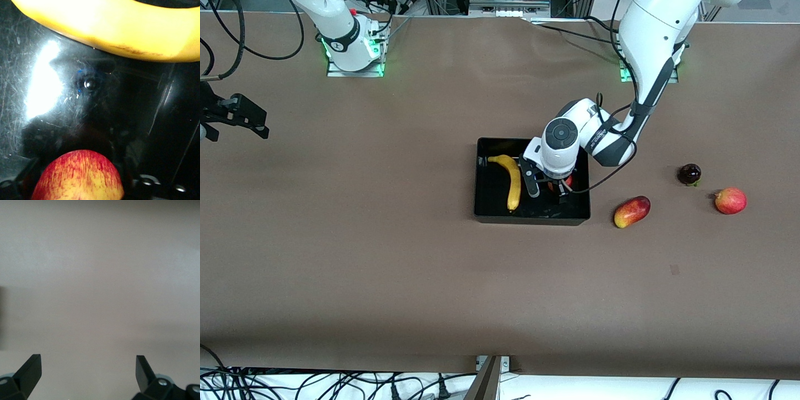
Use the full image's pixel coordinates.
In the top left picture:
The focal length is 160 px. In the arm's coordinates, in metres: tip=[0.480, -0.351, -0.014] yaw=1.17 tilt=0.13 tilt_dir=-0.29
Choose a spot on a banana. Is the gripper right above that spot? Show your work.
Banana: pixel (124, 29)
Where the gripper would land: (82, 162)
Offset right in the image ≈ 0.033 m
Offset up in the image ≈ 0.118 m
Image right, in the arm's axes = (cos(yaw), sin(yaw)) = (cos(1.17), sin(1.17)) = (0.390, 0.921)
Image up, in the arm's axes = (-sin(yaw), cos(yaw)) = (-0.921, 0.390)
Move = offset right × image right + offset up × image up = 0.033 × (0.390, 0.921) + 0.118 × (-0.921, 0.390) = (-0.096, 0.076) m
Goal = tip + move = (0.480, -0.351) + (-0.096, 0.076) = (0.384, -0.275) m
Distance to move = √((-0.096)² + 0.076²) = 0.122 m
Lined up (within 0.02 m)? 0.122 ≥ 0.02, so no
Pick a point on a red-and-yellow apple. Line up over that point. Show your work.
Red-and-yellow apple: pixel (78, 175)
Where the gripper would land: (82, 162)
Offset right in the image ≈ 0.002 m
Offset up in the image ≈ 0.028 m (measured in the arm's xy plane; from this camera angle, the point appears below the landing spot)
Image right, in the arm's axes = (cos(yaw), sin(yaw)) = (cos(1.17), sin(1.17)) = (0.390, 0.921)
Image up, in the arm's axes = (-sin(yaw), cos(yaw)) = (-0.921, 0.390)
Move = offset right × image right + offset up × image up = 0.002 × (0.390, 0.921) + 0.028 × (-0.921, 0.390) = (-0.025, 0.013) m
Goal = tip + move = (0.480, -0.351) + (-0.025, 0.013) = (0.455, -0.338) m
Distance to move = √((-0.025)² + 0.013²) = 0.028 m
Already lined up (within 0.02 m)? 0.028 ≥ 0.02, so no
